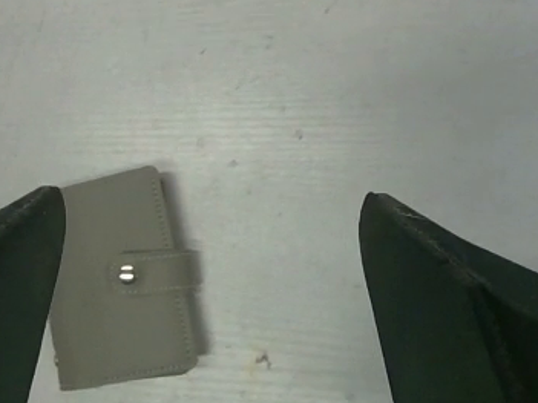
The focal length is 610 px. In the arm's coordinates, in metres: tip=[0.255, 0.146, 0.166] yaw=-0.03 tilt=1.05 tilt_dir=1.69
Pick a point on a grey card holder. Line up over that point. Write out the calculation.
Grey card holder: at (124, 290)
Spot straight below the gripper: (293, 216)
Offset right in the picture ≈ -0.086 m
Offset up in the picture ≈ -0.039 m
Picture right, in the arm's axes = (cos(yaw), sin(yaw)) = (cos(-0.03), sin(-0.03)) = (1.000, -0.030)
Picture up, in the arm's axes = (-sin(yaw), cos(yaw)) = (0.030, 1.000)
Move = offset right × picture right + offset up × picture up = -0.086 × (1.000, -0.030) + (-0.039) × (0.030, 1.000) = (-0.087, -0.036) m
Target = tip + move = (0.255, 0.146) + (-0.087, -0.036) = (0.168, 0.110) m
Distance to move = √((-0.087)² + (-0.036)²) = 0.094 m
Lined up already (within 0.02 m)? 0.094 ≥ 0.02, so no
